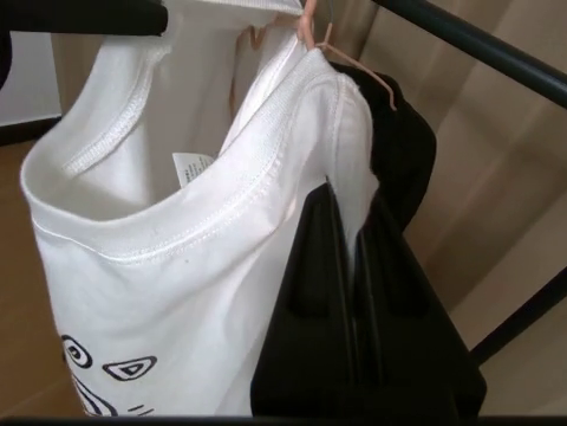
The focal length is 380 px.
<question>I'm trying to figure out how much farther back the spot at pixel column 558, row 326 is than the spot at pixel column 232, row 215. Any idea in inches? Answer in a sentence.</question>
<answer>The spot at pixel column 558, row 326 is more remote from the camera than the spot at pixel column 232, row 215 by 17.8 inches.</answer>
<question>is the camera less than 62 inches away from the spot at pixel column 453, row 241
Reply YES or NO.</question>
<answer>YES</answer>
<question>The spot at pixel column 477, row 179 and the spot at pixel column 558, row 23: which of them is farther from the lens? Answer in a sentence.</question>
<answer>Of the spot at pixel column 477, row 179 and the spot at pixel column 558, row 23, the more distant from the viewpoint is the spot at pixel column 477, row 179.</answer>
